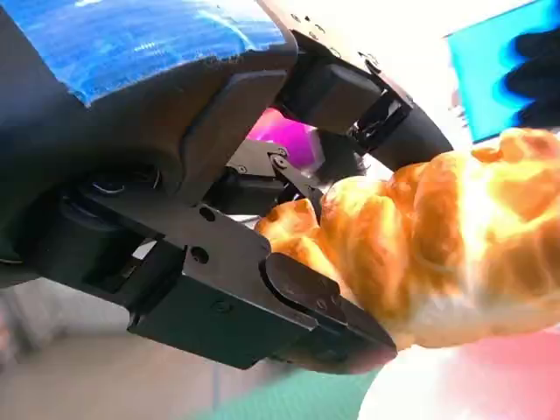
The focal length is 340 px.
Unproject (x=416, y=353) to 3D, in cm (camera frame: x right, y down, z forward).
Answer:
(11.5, 11.8, 28.6)

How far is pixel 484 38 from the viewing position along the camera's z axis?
99.8cm

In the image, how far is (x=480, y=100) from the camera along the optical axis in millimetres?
1012

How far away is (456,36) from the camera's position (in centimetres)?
101.9

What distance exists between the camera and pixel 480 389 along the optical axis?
10.35 inches

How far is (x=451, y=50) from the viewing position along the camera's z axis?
40.30 inches

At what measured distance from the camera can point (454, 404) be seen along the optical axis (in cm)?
26.0

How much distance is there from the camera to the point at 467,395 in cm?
26.3

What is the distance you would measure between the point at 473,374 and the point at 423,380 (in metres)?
0.04

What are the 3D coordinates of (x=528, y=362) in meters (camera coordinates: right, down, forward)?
(0.192, 0.116, 0.261)

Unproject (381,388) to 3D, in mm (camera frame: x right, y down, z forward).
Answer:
(79, 135, 262)

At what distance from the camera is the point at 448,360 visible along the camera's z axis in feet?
0.93

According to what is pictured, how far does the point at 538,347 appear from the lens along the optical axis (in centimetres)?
26.5
